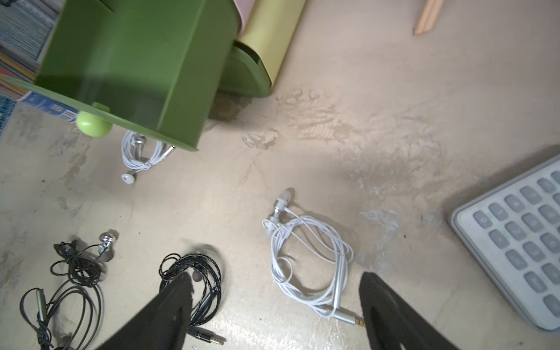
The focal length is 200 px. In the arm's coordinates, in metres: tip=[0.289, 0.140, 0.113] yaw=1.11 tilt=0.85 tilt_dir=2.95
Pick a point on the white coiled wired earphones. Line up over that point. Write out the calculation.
White coiled wired earphones: at (306, 260)
Going straight down, the gripper lands at: (309, 268)
Offset right in the picture ≈ -0.003 m
Offset up in the picture ≈ 0.006 m
Picture right, in the arm's axes = (cos(yaw), sin(yaw)) = (cos(1.11), sin(1.11)) = (0.445, 0.896)
Picture up, in the arm's axes = (-sin(yaw), cos(yaw)) = (-0.896, 0.445)
Move = offset right × picture right + offset up × picture up = -0.003 × (0.445, 0.896) + 0.006 × (-0.896, 0.445) = (-0.007, 0.000) m
Target = tip + move = (0.289, 0.140) + (-0.007, 0.000) = (0.282, 0.140) m
Length of the move = √((-0.007)² + 0.000²) = 0.007 m
Lined up before moving (within 0.02 m)? 0.007 < 0.02, so yes
